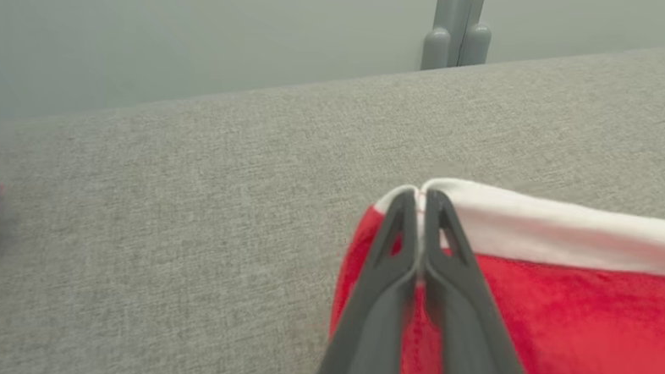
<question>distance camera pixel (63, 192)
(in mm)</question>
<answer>The depth is 191 mm.</answer>
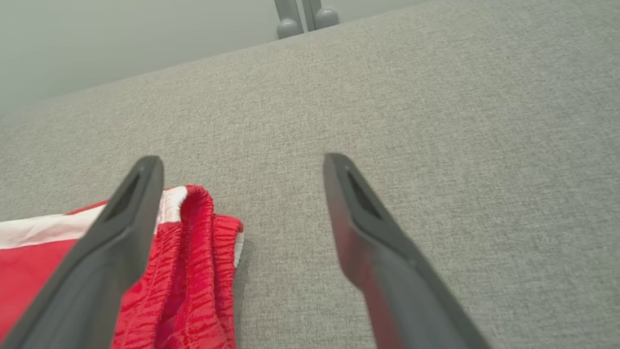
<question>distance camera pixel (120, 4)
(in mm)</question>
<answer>The depth is 640 mm.</answer>
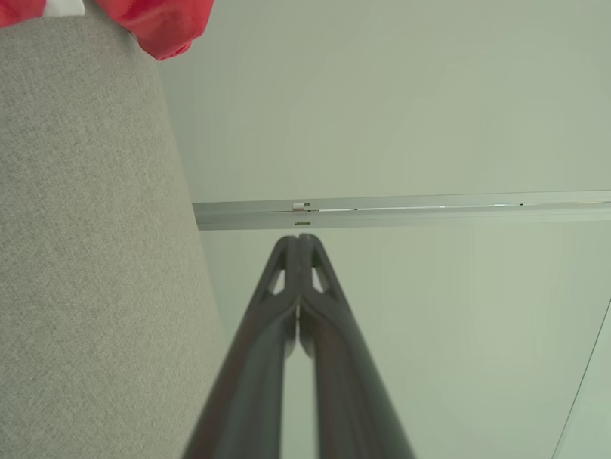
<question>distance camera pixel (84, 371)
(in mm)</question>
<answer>The depth is 215 mm.</answer>
